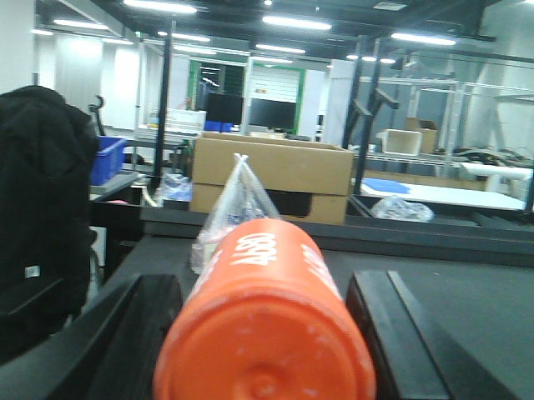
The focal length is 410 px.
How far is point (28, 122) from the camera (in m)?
1.076
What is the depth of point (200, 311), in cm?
8.2
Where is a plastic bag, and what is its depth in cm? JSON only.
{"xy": [392, 207], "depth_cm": 181.3}
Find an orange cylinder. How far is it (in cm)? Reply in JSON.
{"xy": [264, 329], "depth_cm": 8.1}
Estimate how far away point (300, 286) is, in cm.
8.5
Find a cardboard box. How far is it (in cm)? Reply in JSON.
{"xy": [315, 170], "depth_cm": 110.4}
